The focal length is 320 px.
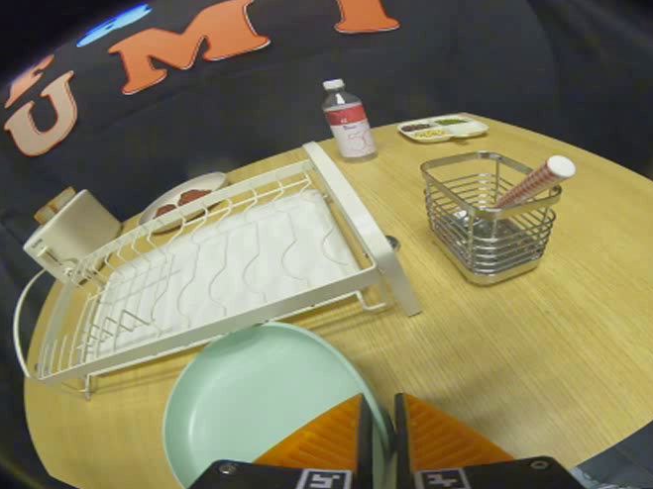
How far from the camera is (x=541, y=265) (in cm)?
23.8

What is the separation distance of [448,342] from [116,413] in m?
0.341

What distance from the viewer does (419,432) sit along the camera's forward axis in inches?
3.59

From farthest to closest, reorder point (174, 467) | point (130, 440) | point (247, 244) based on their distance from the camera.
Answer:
1. point (247, 244)
2. point (130, 440)
3. point (174, 467)

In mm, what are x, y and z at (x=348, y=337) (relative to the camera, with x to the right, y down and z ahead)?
(16, 83, 245)

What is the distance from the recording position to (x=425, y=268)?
0.916ft

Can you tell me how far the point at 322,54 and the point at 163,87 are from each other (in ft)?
1.189

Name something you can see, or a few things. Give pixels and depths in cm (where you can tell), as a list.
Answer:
- spoon (537, 183)
- pale green plate (254, 405): 19.2 cm
- wooden worktop (570, 336): 17.6 cm
- small bottle (348, 121): 48.4 cm
- wire basket (489, 216)
- white dish rack (224, 265): 38.1 cm

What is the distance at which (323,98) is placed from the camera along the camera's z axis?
695mm

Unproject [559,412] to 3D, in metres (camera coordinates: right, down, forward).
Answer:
(0.142, 0.115, 0.135)

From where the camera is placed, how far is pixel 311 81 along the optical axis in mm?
661

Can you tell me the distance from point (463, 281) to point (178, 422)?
0.856ft

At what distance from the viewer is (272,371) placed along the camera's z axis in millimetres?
203

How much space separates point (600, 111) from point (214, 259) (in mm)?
1042

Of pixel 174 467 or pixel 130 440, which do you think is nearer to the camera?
pixel 174 467

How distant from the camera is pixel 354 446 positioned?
8.5cm

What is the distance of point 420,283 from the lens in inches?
10.48

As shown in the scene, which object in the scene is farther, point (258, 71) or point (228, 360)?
point (258, 71)
